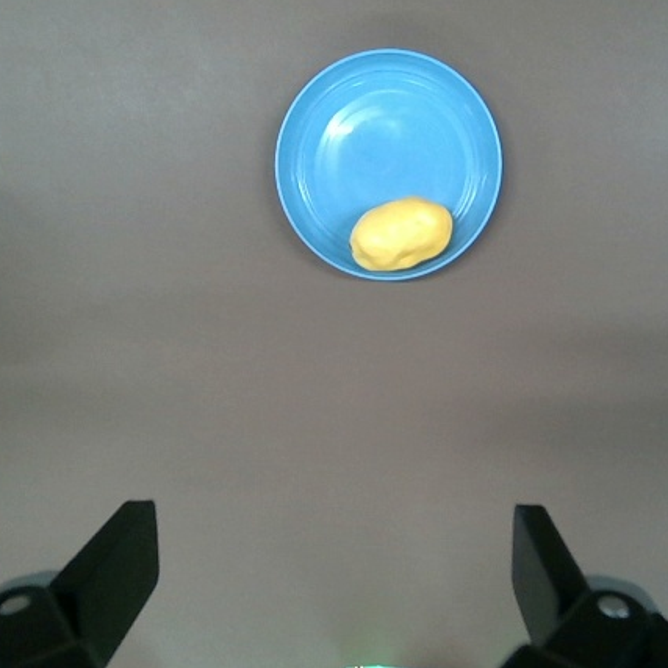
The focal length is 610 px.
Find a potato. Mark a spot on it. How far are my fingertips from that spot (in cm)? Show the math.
Where the fingertips would meet: at (341, 518), depth: about 16.4 cm
Potato: at (402, 232), depth: about 51.5 cm
Forward = object depth - fingertip depth = 51.5 - 16.4 = 35.1 cm
Right of the fingertips: about 2.9 cm
Down from the fingertips: about -11.6 cm
Distance = sqrt(forward^2 + right^2 + down^2) = sqrt(35.1^2 + 2.9^2 + (-11.6)^2) = 37.1 cm
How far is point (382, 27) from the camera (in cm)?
53.2
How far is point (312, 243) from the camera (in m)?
0.55
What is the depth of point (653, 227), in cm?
55.6
